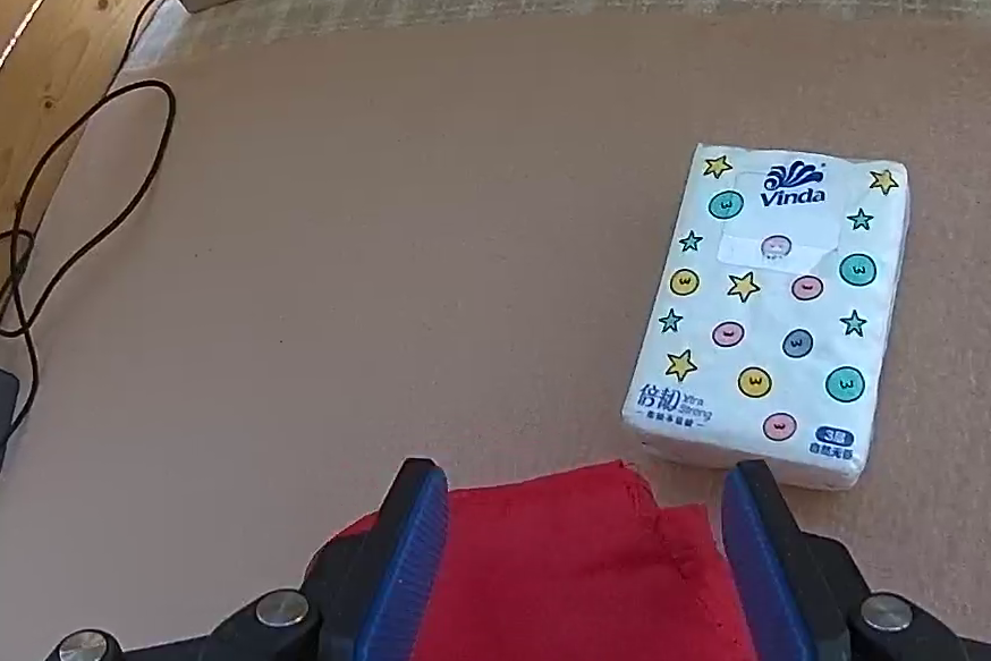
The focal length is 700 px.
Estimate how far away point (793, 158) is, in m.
0.158
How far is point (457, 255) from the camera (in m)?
0.225
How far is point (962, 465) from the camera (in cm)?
14.3
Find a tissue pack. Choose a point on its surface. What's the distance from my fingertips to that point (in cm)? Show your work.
Where the fingertips would meet: pixel (588, 487), depth ≈ 12.9 cm
Tissue pack: pixel (763, 346), depth ≈ 14.4 cm
Forward = object depth − fingertip depth = 14.4 − 12.9 = 1.5 cm
Right of the fingertips ≈ 3.7 cm
Down from the fingertips ≈ -2.6 cm
Straight-line distance = √(forward² + right² + down²) = √(1.5² + 3.7² + (-2.6)²) = 4.8 cm
